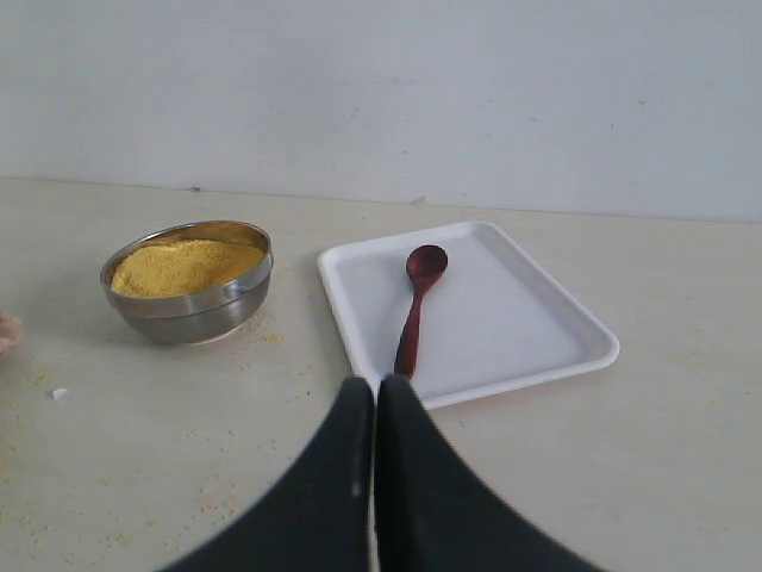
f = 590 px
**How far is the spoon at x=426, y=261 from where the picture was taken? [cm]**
56.2 cm

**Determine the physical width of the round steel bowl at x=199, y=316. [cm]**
12.5 cm

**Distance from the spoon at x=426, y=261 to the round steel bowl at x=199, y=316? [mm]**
217 mm

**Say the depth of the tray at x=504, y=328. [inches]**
19.0 in

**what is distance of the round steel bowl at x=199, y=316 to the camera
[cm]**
45.6 cm

